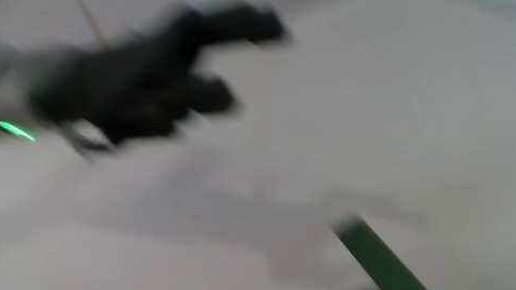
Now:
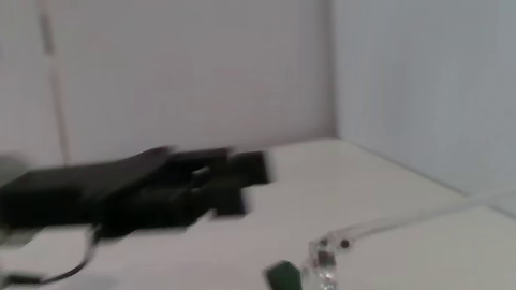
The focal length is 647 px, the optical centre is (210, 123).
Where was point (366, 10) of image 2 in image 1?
out of view
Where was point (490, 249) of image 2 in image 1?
out of view
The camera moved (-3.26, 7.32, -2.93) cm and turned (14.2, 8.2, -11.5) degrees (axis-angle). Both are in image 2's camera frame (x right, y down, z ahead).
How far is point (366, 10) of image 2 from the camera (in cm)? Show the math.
Same point in image 1: out of view, so can't triangulate
Estimated depth ≈ 82.6 cm
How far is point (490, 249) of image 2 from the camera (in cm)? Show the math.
Same point in image 1: out of view, so can't triangulate
Estimated depth ≈ 56.5 cm
